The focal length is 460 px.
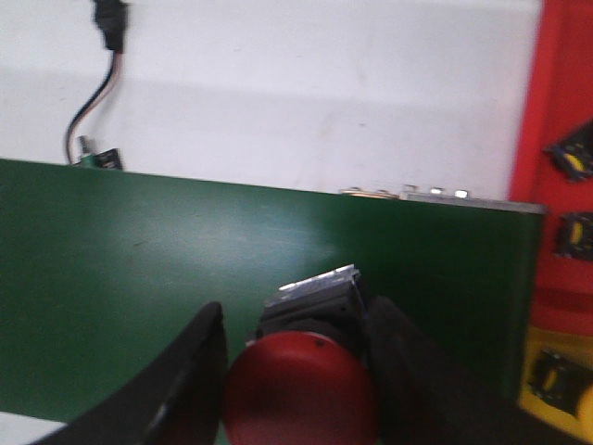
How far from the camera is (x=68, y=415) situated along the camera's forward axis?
267mm

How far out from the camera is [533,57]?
28.7cm

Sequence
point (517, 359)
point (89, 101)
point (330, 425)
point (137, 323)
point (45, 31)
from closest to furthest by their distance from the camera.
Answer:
point (330, 425) → point (517, 359) → point (137, 323) → point (89, 101) → point (45, 31)

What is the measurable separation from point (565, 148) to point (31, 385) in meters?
0.34

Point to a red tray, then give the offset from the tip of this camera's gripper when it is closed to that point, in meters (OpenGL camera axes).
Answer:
(548,120), offset (0.168, 0.093, -0.191)

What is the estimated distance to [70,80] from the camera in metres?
0.35

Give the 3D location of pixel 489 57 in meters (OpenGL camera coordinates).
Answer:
(0.136, 0.107, -0.319)

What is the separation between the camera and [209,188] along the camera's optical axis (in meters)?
0.26

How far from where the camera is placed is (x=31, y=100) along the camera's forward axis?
1.161ft

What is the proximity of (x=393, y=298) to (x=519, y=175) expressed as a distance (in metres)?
0.11

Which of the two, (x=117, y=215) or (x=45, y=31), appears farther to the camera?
(x=45, y=31)

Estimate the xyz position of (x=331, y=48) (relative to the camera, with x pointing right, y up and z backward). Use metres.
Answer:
(0.027, 0.118, -0.332)

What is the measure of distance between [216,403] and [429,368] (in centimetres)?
4.5

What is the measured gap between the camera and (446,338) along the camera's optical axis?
0.24m

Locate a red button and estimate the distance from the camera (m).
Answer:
(298,390), 0.093 m

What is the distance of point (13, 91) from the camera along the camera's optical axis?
0.36 metres

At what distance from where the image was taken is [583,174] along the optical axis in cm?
27.5

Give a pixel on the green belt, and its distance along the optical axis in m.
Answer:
(186, 269), 0.263 m

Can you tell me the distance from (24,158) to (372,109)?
0.26m

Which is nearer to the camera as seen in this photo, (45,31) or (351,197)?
(351,197)
